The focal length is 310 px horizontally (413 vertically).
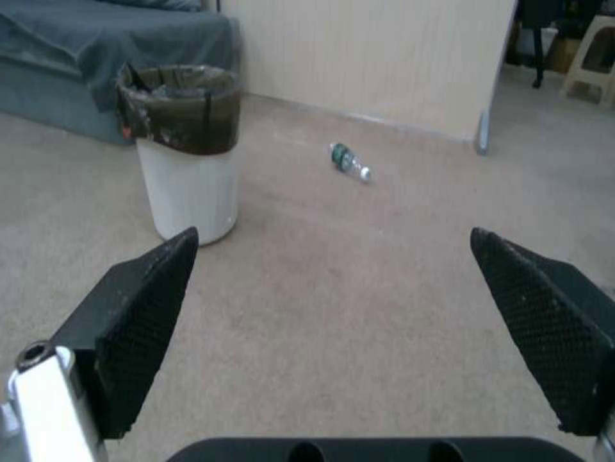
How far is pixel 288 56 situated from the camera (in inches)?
62.49

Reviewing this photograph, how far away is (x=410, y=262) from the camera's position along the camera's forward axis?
68.3 centimetres

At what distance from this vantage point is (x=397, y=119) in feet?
4.955

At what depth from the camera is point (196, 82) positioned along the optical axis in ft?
2.495

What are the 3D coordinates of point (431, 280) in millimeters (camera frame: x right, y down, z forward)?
(254, 74, 641)

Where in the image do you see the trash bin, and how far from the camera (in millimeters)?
(186,149), 591 millimeters

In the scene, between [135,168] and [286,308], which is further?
[135,168]

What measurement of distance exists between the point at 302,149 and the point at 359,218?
409mm

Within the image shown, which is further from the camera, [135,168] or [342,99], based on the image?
[342,99]

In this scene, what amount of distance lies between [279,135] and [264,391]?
920mm

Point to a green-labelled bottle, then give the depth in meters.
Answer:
(350, 162), 1.010 meters

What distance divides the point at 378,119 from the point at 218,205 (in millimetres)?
1079

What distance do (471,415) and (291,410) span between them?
250mm

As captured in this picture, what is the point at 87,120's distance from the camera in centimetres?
109.4

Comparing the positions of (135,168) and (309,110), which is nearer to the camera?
(135,168)

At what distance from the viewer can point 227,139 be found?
2.089 feet

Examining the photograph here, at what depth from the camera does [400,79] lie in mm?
1438

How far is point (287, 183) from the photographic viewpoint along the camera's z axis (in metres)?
0.923

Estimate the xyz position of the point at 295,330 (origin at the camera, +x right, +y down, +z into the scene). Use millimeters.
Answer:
(-22, 124, 523)
